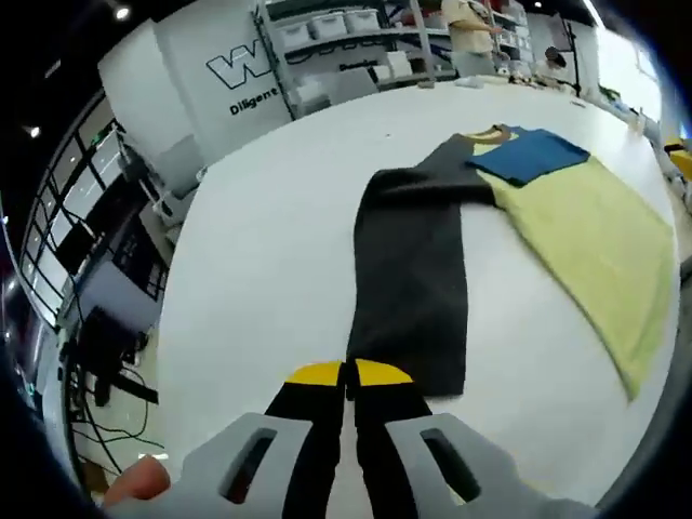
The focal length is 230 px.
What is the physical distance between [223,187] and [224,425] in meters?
0.520

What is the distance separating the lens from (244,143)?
2047 millimetres

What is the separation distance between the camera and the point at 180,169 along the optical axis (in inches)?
59.30

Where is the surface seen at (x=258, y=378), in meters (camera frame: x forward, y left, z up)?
(0.158, 0.075, -0.098)

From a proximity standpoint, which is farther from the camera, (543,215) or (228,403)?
(543,215)

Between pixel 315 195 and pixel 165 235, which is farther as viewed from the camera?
pixel 165 235

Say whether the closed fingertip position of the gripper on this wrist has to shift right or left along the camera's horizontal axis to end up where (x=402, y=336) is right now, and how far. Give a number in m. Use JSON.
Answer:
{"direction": "right", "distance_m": 0.037}

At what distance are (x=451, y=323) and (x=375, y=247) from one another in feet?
0.322

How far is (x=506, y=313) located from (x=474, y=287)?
0.113 feet

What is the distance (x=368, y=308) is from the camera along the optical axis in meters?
0.170

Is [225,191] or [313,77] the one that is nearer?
[225,191]

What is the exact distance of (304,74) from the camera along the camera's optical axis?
1.827 meters

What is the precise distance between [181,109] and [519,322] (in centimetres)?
247.1

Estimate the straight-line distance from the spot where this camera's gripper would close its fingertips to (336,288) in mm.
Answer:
79

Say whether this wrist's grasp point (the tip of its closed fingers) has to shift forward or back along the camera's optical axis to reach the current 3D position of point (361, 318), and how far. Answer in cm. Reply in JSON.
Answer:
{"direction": "forward", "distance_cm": 4.1}

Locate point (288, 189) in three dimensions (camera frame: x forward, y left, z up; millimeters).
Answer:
(354, 103, 114)

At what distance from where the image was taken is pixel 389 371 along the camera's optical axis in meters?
0.089

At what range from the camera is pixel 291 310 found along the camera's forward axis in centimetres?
19.5

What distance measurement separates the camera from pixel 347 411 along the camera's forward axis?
128mm

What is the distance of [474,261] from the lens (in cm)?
17.6

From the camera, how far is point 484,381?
11.5 centimetres

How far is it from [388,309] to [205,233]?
1.163ft

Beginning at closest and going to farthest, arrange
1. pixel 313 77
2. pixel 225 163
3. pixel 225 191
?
pixel 225 191, pixel 225 163, pixel 313 77

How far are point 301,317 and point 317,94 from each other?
1.956m

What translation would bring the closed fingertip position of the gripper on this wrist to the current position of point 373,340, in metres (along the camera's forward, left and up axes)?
(0.022, -0.018, -0.003)

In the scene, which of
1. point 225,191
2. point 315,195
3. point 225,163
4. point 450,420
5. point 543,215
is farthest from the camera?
point 225,163

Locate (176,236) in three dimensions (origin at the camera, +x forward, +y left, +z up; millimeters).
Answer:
(1797, 1736, 230)
